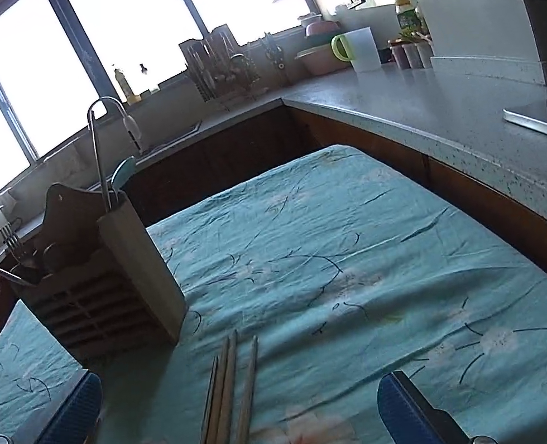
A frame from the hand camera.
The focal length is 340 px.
Length of the straight line joining point x=115, y=46 and point x=22, y=341 in feet? A rough figure will do. Digits only. 6
How far does point x=80, y=184 lie from the point of view of this shot in feet? A rough figure will do. Digits only. 6
Work out how far point x=268, y=144 is from the camera's viewpoint. (Unit: feet) A rough figure will do. Digits only. 4
Looking at this photo, is point x=278, y=153 farther from the camera than point x=115, y=46? no
Hey, which is nearer the camera, point x=22, y=341 or point x=180, y=350? point x=180, y=350
Measure the straight-line distance from point x=278, y=153 to point x=80, y=184. (Unit: feet) A rough figure will do. Digits only. 4
Point x=268, y=144 and point x=332, y=222: distance in feet? A rough figure will do. Digits only. 3
